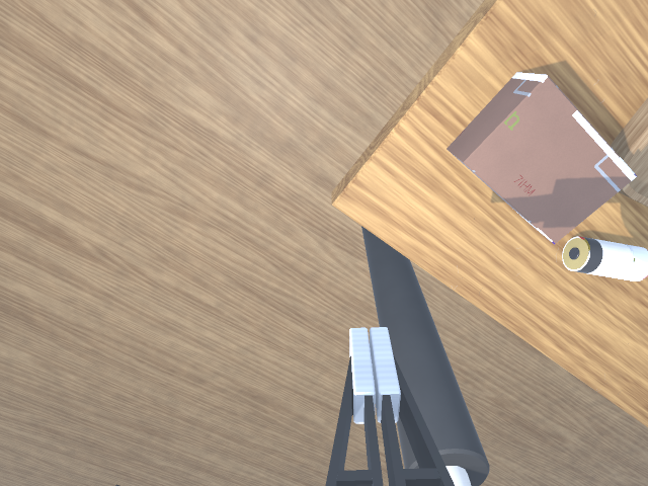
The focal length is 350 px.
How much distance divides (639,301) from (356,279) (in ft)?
3.08

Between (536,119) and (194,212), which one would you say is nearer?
(536,119)

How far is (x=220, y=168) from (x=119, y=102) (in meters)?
0.30

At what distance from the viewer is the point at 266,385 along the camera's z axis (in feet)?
4.81

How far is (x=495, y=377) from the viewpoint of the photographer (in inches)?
56.11

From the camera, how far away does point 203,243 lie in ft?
3.78

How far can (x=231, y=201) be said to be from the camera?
1082 mm

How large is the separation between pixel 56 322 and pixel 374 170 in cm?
152.8

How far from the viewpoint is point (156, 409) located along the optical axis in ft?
5.08

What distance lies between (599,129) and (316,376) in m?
1.38

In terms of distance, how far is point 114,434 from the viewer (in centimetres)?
163.5

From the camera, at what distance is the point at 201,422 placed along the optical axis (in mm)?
1587

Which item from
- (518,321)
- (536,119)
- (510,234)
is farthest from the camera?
(518,321)

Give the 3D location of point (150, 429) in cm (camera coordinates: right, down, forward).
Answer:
(-78.6, 84.8, 161.5)

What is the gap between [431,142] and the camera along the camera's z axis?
227 millimetres

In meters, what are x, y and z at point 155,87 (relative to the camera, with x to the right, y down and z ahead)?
(-0.442, -0.410, 0.935)

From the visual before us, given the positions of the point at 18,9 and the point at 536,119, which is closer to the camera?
the point at 536,119

